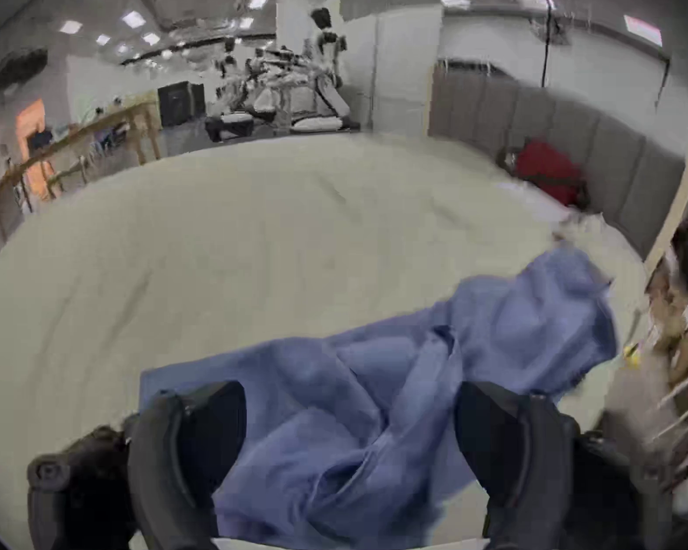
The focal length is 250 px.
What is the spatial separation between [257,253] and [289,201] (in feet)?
0.49

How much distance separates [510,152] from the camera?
2.194 feet

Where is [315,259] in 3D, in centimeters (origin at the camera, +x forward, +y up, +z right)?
(28.1, 1.7, -3.3)

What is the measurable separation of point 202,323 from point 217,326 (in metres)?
0.02

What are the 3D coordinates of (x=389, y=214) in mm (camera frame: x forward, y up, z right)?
(377, 95, 70)

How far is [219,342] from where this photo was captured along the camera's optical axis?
0.622ft

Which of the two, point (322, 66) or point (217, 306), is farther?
point (322, 66)

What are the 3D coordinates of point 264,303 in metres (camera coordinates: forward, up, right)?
(0.227, -0.027, -0.075)

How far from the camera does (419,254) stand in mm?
302

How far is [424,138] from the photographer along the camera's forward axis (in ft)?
3.24

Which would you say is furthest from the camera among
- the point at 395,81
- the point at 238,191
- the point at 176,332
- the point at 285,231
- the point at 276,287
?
the point at 395,81

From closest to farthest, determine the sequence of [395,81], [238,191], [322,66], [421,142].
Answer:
[238,191], [421,142], [322,66], [395,81]

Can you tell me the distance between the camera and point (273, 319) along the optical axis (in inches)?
8.41

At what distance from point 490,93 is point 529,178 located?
1.427 ft

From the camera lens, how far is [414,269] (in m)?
0.28

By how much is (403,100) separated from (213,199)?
289.4cm

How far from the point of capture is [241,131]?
2.93 metres

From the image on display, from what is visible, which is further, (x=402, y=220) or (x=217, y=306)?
(x=402, y=220)

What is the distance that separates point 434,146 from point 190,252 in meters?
0.91

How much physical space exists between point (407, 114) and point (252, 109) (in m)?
2.89

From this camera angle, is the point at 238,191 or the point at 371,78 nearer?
the point at 238,191

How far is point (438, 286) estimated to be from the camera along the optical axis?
261mm

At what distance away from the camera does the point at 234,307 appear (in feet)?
0.72
